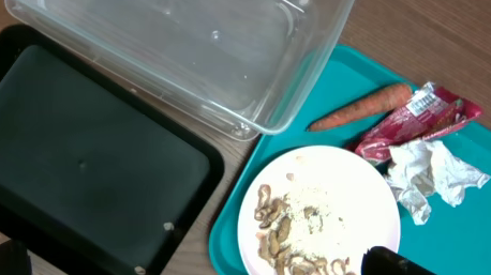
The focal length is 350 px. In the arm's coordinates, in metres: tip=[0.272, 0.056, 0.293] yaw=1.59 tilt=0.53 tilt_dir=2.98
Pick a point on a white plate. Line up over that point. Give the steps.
White plate: at (326, 167)
Spot straight below the gripper: (166, 183)
Error right in the image ≈ 0.182 m
Error up in the image ≈ 0.021 m
Image right, in the arm's axes = (cos(yaw), sin(yaw)) = (cos(1.59), sin(1.59)) = (-0.019, 1.000)
Image up, in the arm's axes = (-sin(yaw), cos(yaw)) = (-1.000, -0.019)
Move = error right · image right + error up · image up = 0.182 · (-0.019, 1.000) + 0.021 · (-1.000, -0.019) = (-0.024, 0.182) m
Target = tip + move = (0.272, 0.056) + (-0.024, 0.182) = (0.248, 0.238) m
Length of the move = √((-0.024)² + 0.182²) = 0.184 m
Lined up to begin with (within 0.02 m)? 0.184 ≥ 0.02, so no
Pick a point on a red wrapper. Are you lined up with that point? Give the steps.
Red wrapper: at (437, 112)
Spot straight below the gripper: (166, 183)
Error right in the image ≈ 0.308 m
Error up in the image ≈ 0.084 m
Image right, in the arm's axes = (cos(yaw), sin(yaw)) = (cos(1.59), sin(1.59)) = (-0.019, 1.000)
Image up, in the arm's axes = (-sin(yaw), cos(yaw)) = (-1.000, -0.019)
Move = error right · image right + error up · image up = 0.308 · (-0.019, 1.000) + 0.084 · (-1.000, -0.019) = (-0.090, 0.306) m
Target = tip + move = (0.272, 0.056) + (-0.090, 0.306) = (0.182, 0.362) m
Length of the move = √((-0.090)² + 0.306²) = 0.319 m
Lined up (within 0.02 m)? 0.319 ≥ 0.02, so no
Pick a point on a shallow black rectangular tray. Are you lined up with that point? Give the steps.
Shallow black rectangular tray: at (47, 151)
Spot straight below the gripper: (166, 183)
Error right in the image ≈ -0.130 m
Error up in the image ≈ 0.034 m
Image right, in the arm's axes = (cos(yaw), sin(yaw)) = (cos(1.59), sin(1.59)) = (-0.019, 1.000)
Image up, in the arm's axes = (-sin(yaw), cos(yaw)) = (-1.000, -0.019)
Move = error right · image right + error up · image up = -0.130 · (-0.019, 1.000) + 0.034 · (-1.000, -0.019) = (-0.032, -0.131) m
Target = tip + move = (0.272, 0.056) + (-0.032, -0.131) = (0.240, -0.075) m
Length of the move = √((-0.032)² + (-0.131)²) = 0.135 m
Lined up (within 0.02 m)? 0.135 ≥ 0.02, so no
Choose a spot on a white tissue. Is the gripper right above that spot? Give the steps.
White tissue: at (428, 171)
Spot straight below the gripper: (166, 183)
Error right in the image ≈ 0.284 m
Error up in the image ≈ 0.018 m
Image right, in the arm's axes = (cos(yaw), sin(yaw)) = (cos(1.59), sin(1.59)) = (-0.019, 1.000)
Image up, in the arm's axes = (-sin(yaw), cos(yaw)) = (-1.000, -0.019)
Move = error right · image right + error up · image up = 0.284 · (-0.019, 1.000) + 0.018 · (-1.000, -0.019) = (-0.023, 0.284) m
Target = tip + move = (0.272, 0.056) + (-0.023, 0.284) = (0.249, 0.340) m
Length of the move = √((-0.023)² + 0.284²) = 0.285 m
Lined up (within 0.02 m)? 0.285 ≥ 0.02, so no
